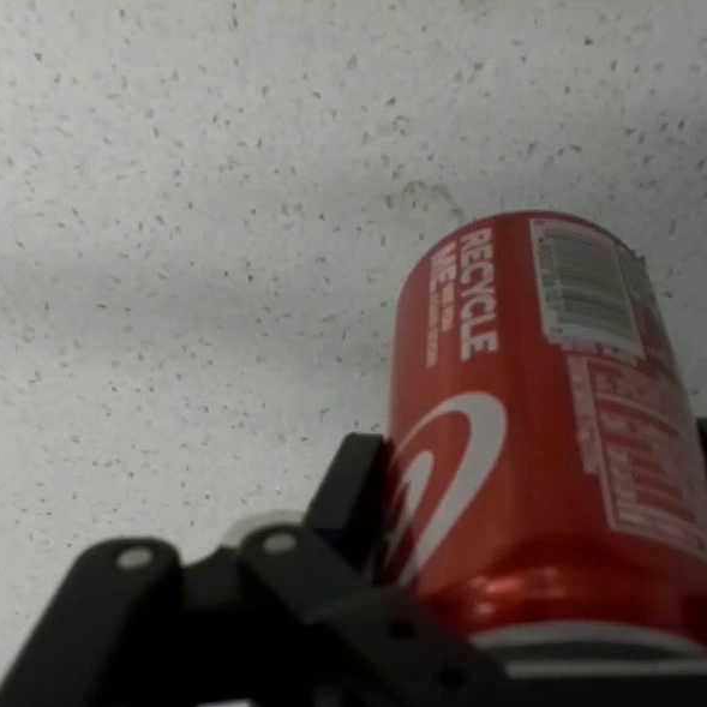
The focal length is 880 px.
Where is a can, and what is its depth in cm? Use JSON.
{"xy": [550, 529], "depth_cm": 11.9}
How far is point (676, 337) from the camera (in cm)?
29.8
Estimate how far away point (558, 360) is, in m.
0.143
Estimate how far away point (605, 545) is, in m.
0.118
